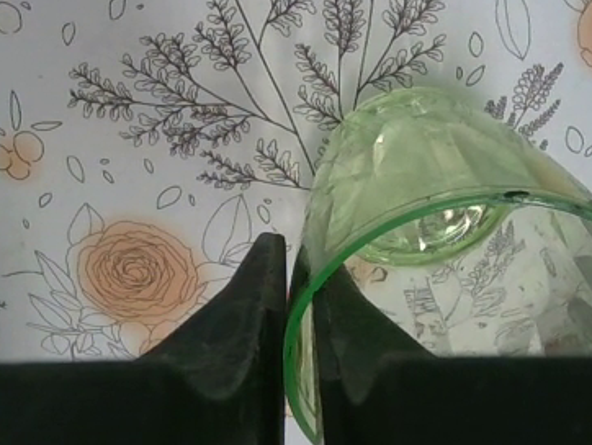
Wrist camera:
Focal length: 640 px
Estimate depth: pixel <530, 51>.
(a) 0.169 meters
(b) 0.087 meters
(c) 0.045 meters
(a) 0.169 meters
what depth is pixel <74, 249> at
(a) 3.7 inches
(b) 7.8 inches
(b) 7.8 inches
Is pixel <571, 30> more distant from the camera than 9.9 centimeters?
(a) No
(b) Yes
(b) Yes
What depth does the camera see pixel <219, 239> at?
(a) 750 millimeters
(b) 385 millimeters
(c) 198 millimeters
(c) 198 millimeters
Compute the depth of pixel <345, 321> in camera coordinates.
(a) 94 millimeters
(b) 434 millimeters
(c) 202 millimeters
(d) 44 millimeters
(a) 94 millimeters
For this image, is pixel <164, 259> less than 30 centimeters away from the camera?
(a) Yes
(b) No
(a) Yes
